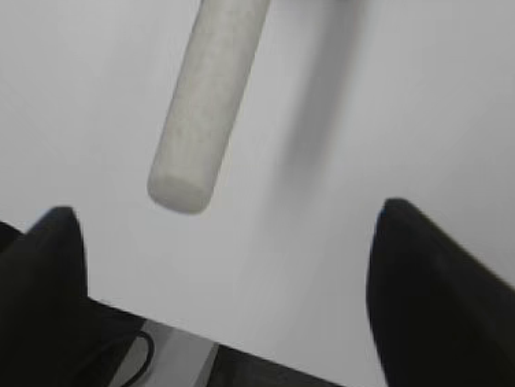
Prompt: Compute the lateral displacement of the handle near (215,67) from the center of the fingertips. Give it in m. Reply in plain English.
Response: The TCP must translate sideways to align with the handle near (215,67), by 0.002 metres left.

Prompt: If I'm looking through this camera, how far away is the handle near (215,67) (m)? Reply in plain English.
Response: Relative to the camera, the handle near (215,67) sits at a depth of 0.179 metres.

